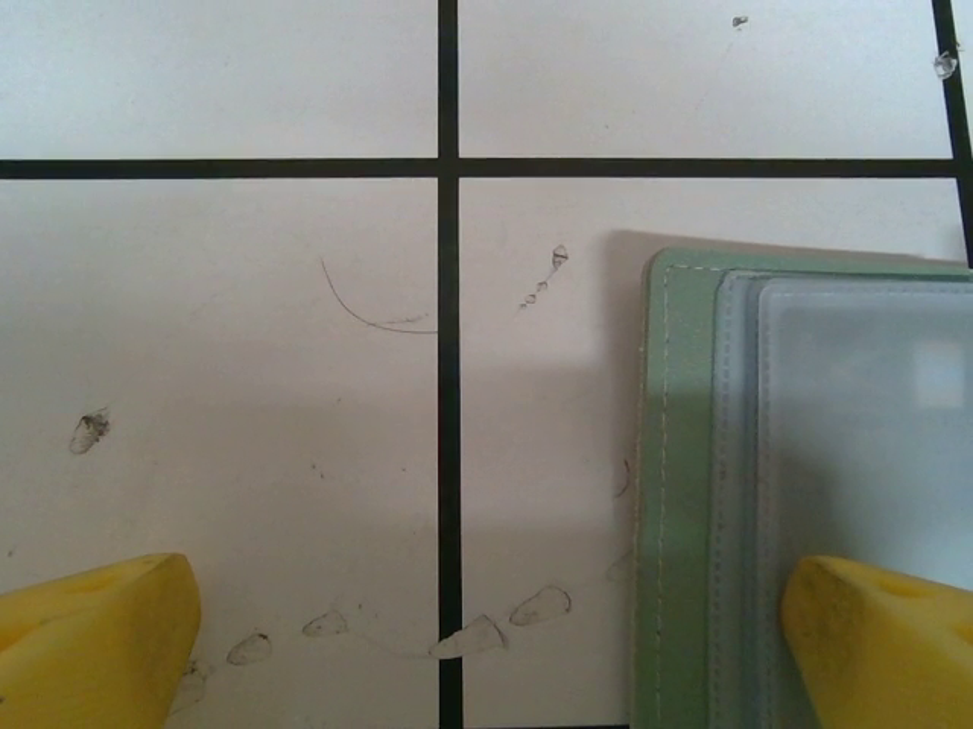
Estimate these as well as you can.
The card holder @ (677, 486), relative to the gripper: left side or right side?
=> Right
